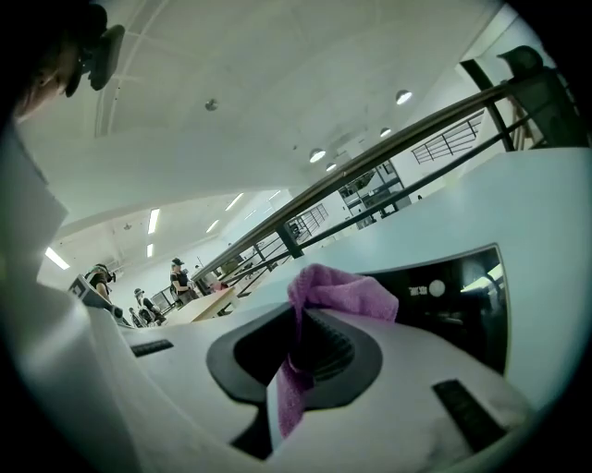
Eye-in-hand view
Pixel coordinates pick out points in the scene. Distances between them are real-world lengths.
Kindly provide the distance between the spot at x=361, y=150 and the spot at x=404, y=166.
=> About 218 centimeters
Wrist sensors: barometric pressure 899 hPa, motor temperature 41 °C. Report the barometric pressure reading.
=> The barometric pressure is 899 hPa.
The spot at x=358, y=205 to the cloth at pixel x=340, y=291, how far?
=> About 715 centimeters
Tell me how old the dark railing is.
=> Can't tell from the photo.
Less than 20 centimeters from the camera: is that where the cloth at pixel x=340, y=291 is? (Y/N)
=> Y
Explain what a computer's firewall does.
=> A firewall monitors network traffic and blocks connections that its rules don't allow.
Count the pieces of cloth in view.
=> There is one piece of cloth.
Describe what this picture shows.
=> A fisheye view of a bright indoor space shows a purple cloth hanging over a dark opening in a pale surface, with a dark railing, ceiling lights and a few people in the background.
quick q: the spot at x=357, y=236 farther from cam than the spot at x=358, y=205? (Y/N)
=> N
